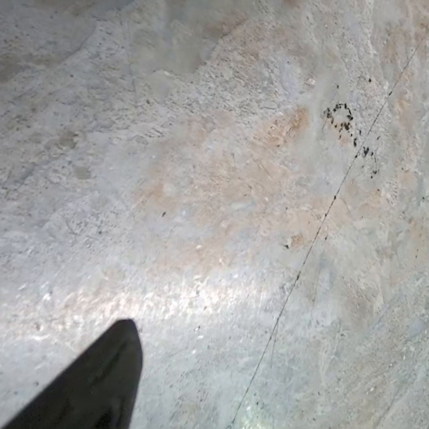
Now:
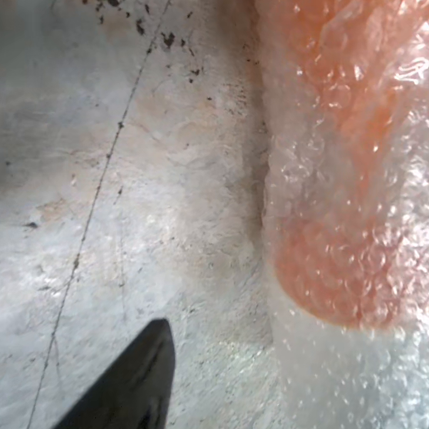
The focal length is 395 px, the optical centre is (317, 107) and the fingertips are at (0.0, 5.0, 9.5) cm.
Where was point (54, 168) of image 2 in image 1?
[303, 216]
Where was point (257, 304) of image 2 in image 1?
[377, 347]
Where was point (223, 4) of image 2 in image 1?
[395, 133]
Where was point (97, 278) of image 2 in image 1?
[304, 290]
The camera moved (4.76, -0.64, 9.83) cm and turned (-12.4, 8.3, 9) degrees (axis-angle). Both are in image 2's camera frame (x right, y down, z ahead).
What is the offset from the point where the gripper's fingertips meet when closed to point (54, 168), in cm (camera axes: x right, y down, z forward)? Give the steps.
Match in image 1: (303, 216)
Lens distortion: small
Without the rotation = (303, 216) rotated by (12.4, -8.3, -9) degrees = (257, 134)
Shift in x = 257 - 54 = 203 px
Pixels from centre = 257 - 317 = -60 px
Depth = (focal length × move right - pixels from centre × move ahead) / shift = (395 × 4.76 - (-60) × 9.83) / 203 = (1880.2 - (-589.8)) / 203 = 2470 / 203 = 12.2 cm
Right of the camera = (x - centre x) × depth / focal length = (54 - 317) × 12.2 / 395 = -8.1 cm
Down from the camera = (y - centre y) × depth / focal length = (168 - 107) × 12.2 / 395 = 1.9 cm
From the fingertips = (right, down, depth) - fingertips = (-8.1, 1.9, 12.2) - (0.0, 5.0, 9.5) = (-8.1, -3.1, 2.7) cm
Between the fingers? no
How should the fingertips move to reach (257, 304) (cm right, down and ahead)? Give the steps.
Match in image 1: (377, 347)
Lens distortion: small
Without the rotation = (377, 347) rotated by (12.4, -8.3, -9) degrees = (343, 233)
Shift in x = 343 - 257 = 86 px
Pixels from centre = 343 - 317 = 26 px
Depth = (focal length × move right - pixels from centre × move ahead) / shift = (395 × 4.76 - 26 × 9.83) / 86 = (1880.2 - 255.58) / 86 = 1624.62 / 86 = 18.9 cm
Right of the camera ≈ -2.9 cm
Down from the camera ≈ 8.7 cm
From the fingertips = (right, down, depth) - fingertips = (-2.9, 8.7, 18.9) - (0.0, 5.0, 9.5) = (-2.9, 3.7, 9.4) cm
Between the fingers? no
